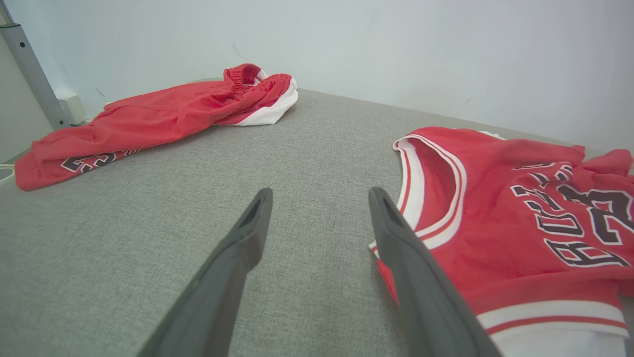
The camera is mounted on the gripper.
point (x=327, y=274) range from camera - 17.4 centimeters.
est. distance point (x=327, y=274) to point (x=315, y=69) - 55.3 centimeters.
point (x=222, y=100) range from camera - 31.3 centimeters.
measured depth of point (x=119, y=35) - 60.2 centimeters.
